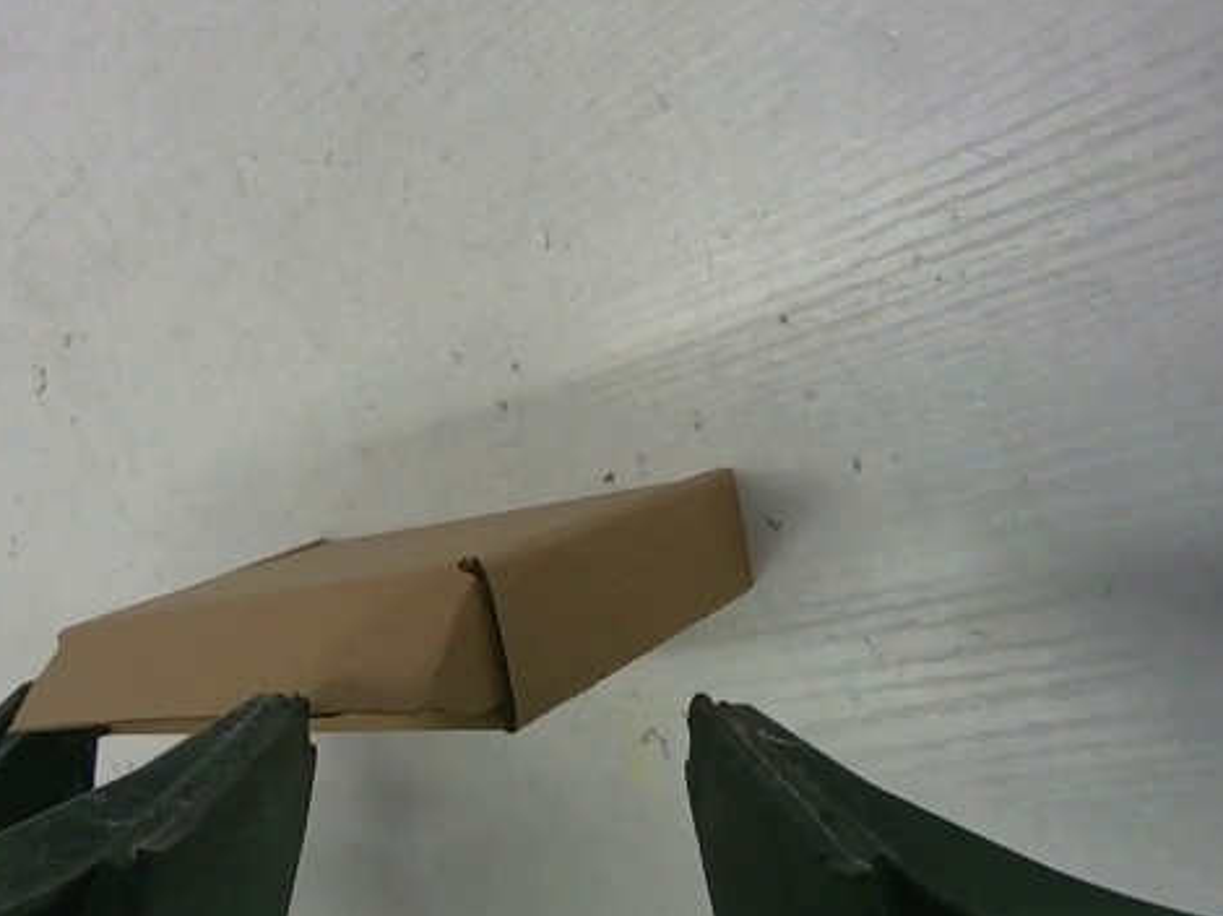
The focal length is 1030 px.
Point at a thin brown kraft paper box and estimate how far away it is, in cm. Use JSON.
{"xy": [482, 620], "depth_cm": 14.7}
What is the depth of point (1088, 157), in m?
0.160
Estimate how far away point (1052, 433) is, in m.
0.172
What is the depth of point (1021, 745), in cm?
18.6
